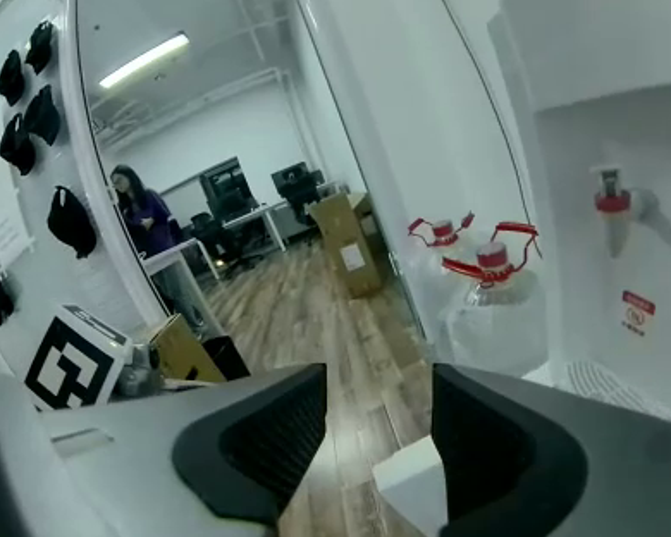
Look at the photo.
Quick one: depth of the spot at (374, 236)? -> 2316 millimeters
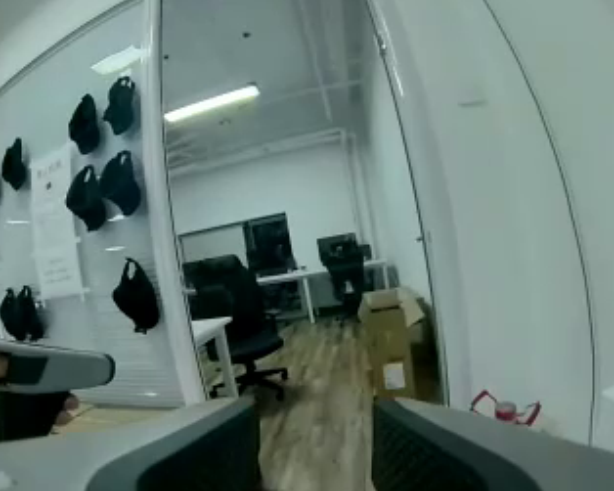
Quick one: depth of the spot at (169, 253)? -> 1007 millimeters
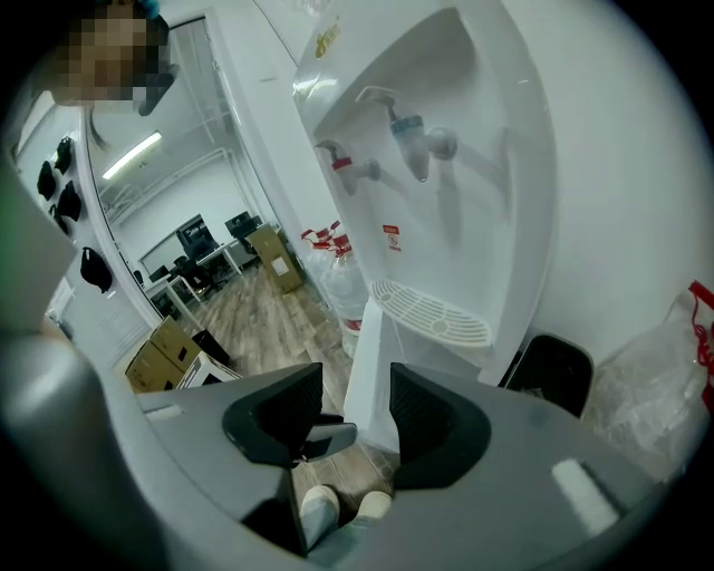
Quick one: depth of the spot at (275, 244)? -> 1441 millimeters
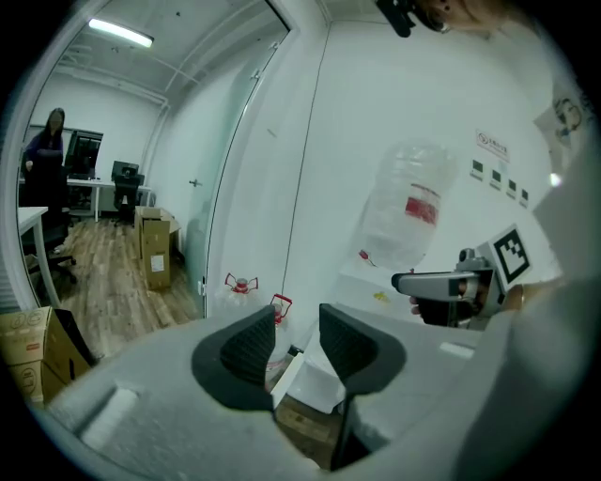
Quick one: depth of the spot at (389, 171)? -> 395 millimeters
